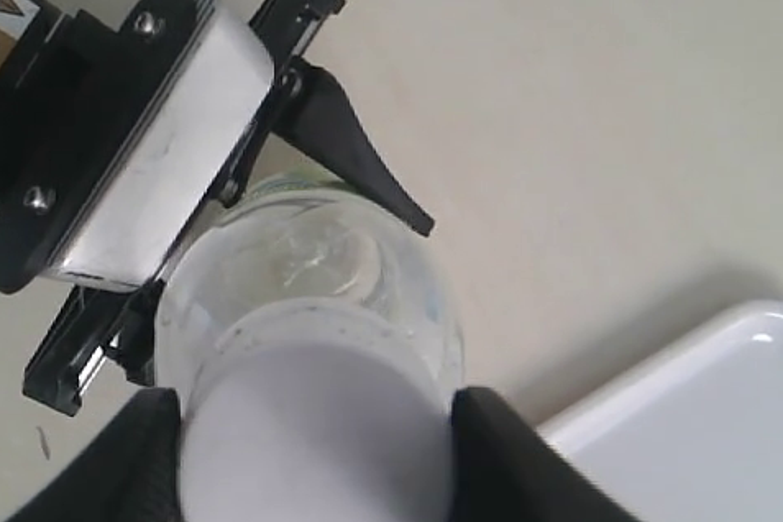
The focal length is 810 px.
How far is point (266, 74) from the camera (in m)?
0.185
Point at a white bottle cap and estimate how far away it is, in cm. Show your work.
Pixel: (315, 468)
Opposite edges: (181, 454), (452, 454)
Size in pixels = 452 - 181 = 271 px
Physical size ~ 3.4 cm
Depth = focal length * physical size / size in pixels = 810 * 3.4 / 271 = 10.2 cm
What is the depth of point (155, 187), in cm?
17.8
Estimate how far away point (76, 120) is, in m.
0.182
